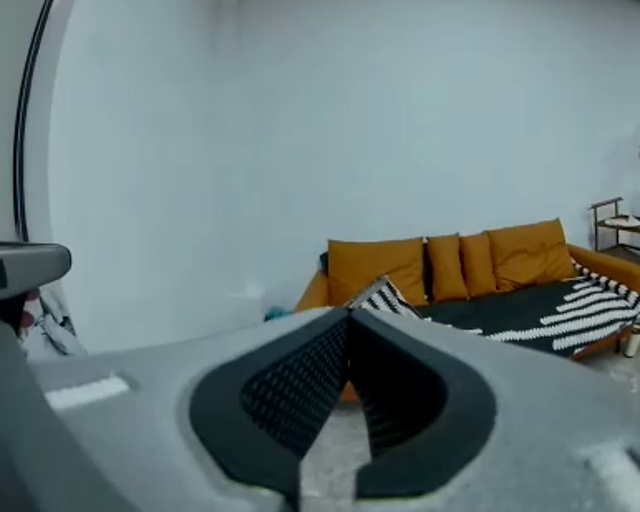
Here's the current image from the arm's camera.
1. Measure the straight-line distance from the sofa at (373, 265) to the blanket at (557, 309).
Approximately 91.7 centimeters.
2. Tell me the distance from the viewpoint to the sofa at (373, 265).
Approximately 130.9 centimeters.
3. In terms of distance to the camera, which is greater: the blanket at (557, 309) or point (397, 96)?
Point (397, 96).
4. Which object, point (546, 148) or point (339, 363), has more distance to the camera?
Point (546, 148).
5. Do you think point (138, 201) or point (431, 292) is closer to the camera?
Point (138, 201).
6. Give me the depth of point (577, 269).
Approximately 103.1 centimeters.
